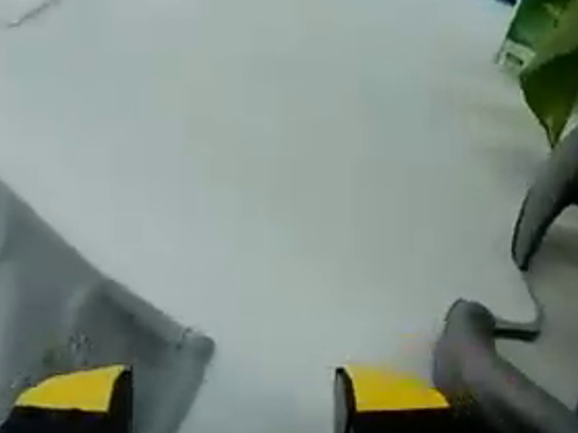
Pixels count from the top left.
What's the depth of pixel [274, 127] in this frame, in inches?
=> 8.9 inches.
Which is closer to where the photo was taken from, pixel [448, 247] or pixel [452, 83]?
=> Pixel [448, 247].
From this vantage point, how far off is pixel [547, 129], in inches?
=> 8.5 inches.
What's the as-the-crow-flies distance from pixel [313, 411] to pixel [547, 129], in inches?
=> 7.5 inches.
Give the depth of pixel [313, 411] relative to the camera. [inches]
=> 6.0 inches.
